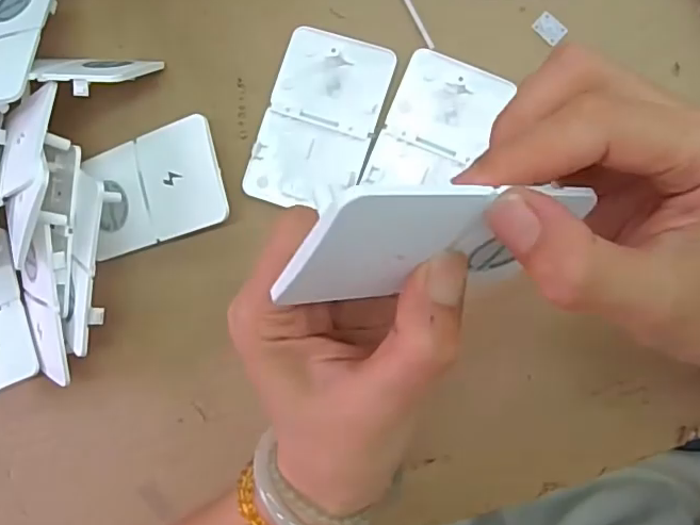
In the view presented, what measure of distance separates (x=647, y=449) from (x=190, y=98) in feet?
0.959

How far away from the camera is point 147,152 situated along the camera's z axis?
30.7 centimetres

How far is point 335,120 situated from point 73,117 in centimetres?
14.7

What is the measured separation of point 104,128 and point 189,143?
0.201 ft

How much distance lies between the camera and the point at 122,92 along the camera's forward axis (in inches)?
12.80

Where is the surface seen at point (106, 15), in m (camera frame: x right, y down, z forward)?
(-0.134, -0.134, 0.323)

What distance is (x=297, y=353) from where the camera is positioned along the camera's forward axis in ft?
0.659

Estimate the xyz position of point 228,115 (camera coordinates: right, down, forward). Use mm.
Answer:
(-60, -73, 315)

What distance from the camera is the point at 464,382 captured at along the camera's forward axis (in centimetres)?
30.6

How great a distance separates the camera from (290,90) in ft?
1.007

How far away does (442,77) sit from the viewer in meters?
0.297

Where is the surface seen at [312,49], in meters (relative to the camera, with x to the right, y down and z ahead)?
(-0.019, -0.103, 0.305)

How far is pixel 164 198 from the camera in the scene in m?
0.304

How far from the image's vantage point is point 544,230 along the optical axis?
0.155 metres

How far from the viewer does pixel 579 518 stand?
381mm
